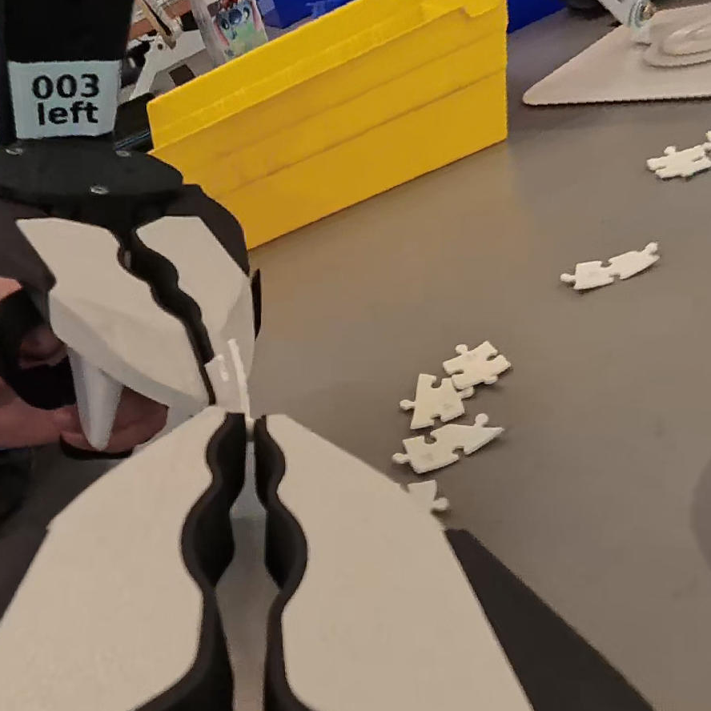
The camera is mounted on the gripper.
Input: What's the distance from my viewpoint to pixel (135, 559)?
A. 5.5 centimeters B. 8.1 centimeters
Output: B. 8.1 centimeters
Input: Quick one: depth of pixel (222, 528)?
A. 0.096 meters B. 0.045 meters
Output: A. 0.096 meters
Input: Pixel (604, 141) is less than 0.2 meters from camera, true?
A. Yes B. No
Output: B. No
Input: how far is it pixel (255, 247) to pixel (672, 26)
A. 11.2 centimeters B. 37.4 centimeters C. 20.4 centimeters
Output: B. 37.4 centimeters
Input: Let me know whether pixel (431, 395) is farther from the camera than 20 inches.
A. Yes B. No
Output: B. No
